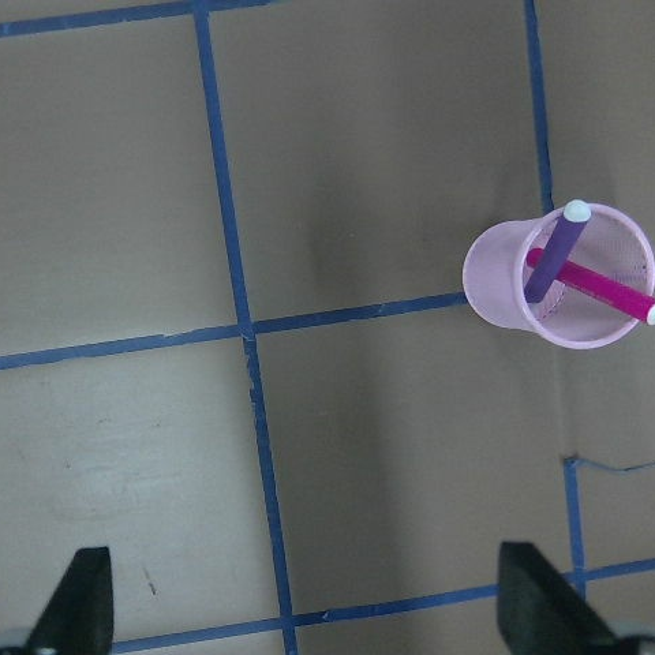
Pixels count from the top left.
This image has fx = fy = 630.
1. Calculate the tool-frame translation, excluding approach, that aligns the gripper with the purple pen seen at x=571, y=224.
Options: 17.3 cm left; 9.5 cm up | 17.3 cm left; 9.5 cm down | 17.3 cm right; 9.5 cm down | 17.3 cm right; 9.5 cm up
17.3 cm right; 9.5 cm up
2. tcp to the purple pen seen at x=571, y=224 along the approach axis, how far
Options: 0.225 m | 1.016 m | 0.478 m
0.225 m
